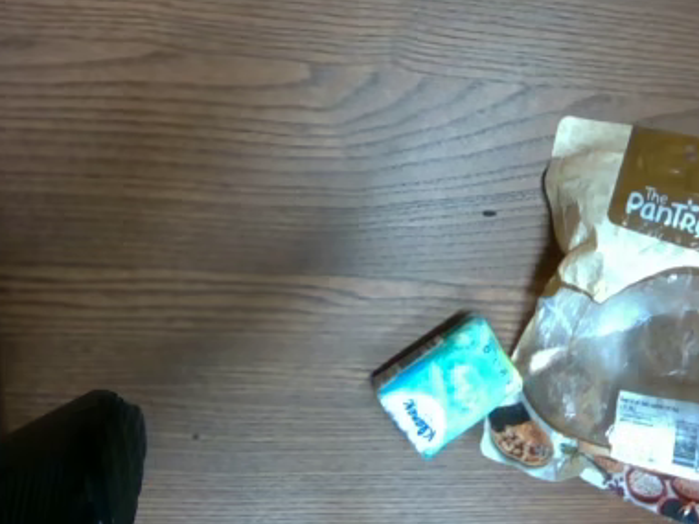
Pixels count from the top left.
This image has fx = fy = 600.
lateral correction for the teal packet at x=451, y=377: right
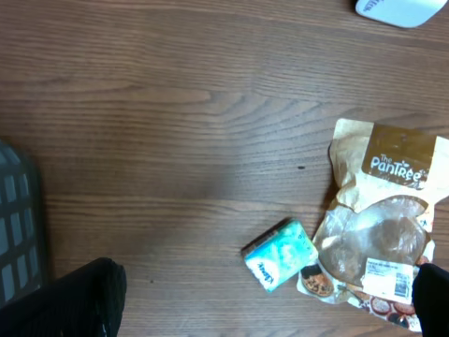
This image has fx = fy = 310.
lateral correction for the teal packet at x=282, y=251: right
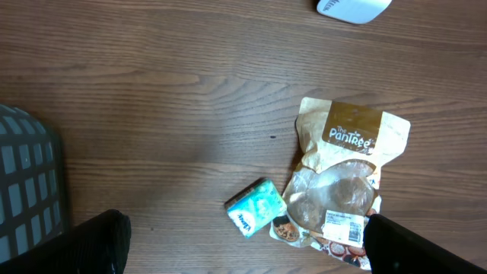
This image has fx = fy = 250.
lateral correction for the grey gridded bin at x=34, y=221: left
